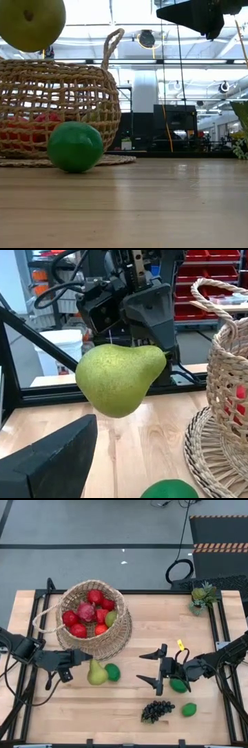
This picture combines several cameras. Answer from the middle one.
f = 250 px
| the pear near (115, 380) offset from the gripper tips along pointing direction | 5 inches |
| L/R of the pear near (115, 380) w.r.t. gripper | left |
